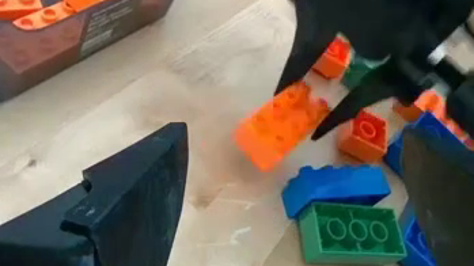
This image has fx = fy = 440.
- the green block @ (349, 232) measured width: 3.5 cm
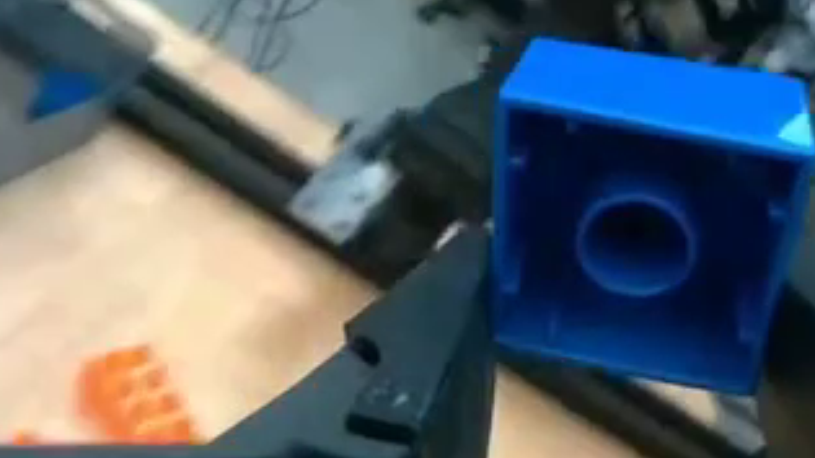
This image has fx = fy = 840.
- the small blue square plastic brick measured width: 3.1 cm
